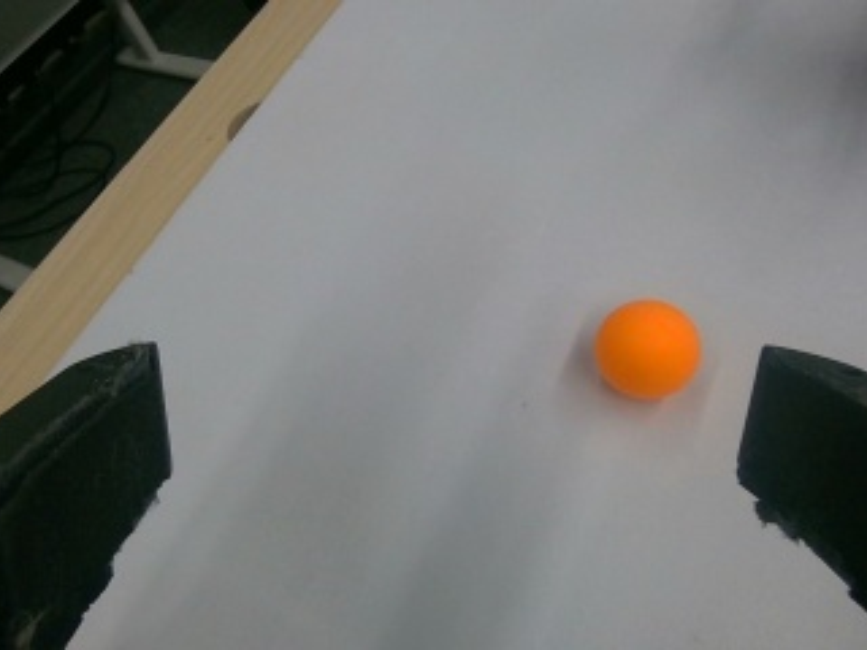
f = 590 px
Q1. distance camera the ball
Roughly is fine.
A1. About 9 inches.

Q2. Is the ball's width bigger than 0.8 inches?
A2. Yep.

